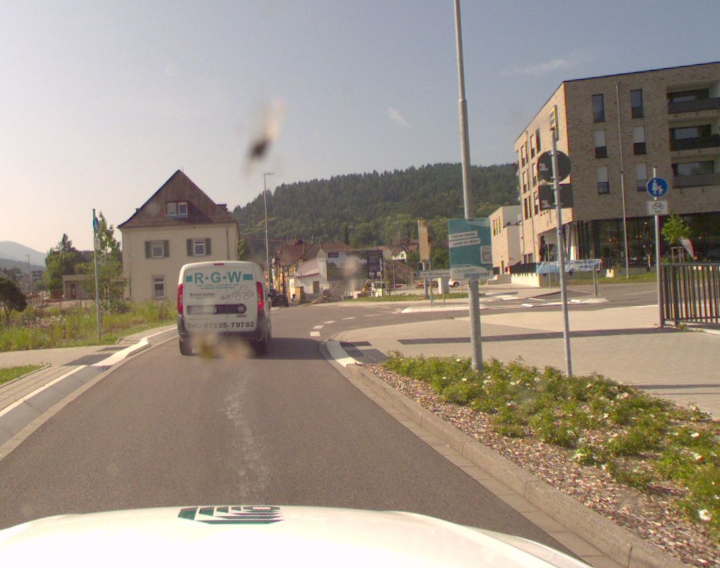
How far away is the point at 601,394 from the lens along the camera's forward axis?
765 cm

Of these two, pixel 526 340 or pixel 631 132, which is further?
pixel 631 132

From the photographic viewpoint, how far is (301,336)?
16.3 m

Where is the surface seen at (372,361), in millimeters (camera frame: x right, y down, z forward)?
(83, 1258, 10624)

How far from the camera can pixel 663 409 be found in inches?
291

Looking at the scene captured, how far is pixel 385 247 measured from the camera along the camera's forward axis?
225 ft

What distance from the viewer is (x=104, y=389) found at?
26.2 ft

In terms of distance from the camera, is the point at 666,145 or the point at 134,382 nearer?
the point at 134,382

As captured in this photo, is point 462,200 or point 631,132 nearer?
point 462,200

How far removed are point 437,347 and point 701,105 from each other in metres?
54.7

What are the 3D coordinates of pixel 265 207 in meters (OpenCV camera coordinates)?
(-5.93, -4.49, 36.89)

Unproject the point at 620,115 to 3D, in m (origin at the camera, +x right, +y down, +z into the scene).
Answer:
(20.83, -14.12, 58.66)

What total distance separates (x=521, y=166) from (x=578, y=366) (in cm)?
7419

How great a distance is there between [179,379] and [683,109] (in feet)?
193

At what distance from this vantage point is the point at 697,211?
58453 millimetres

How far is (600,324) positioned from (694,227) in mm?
38444

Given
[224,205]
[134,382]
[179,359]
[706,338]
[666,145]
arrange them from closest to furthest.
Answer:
[134,382], [179,359], [706,338], [666,145], [224,205]

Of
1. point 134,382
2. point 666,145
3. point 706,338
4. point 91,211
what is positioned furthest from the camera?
point 666,145

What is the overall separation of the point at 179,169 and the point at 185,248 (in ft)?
31.1

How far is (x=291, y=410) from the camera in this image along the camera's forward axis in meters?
7.00

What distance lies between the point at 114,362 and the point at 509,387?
674 cm

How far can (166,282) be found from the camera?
59.6 meters

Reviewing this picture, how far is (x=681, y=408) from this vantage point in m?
7.40
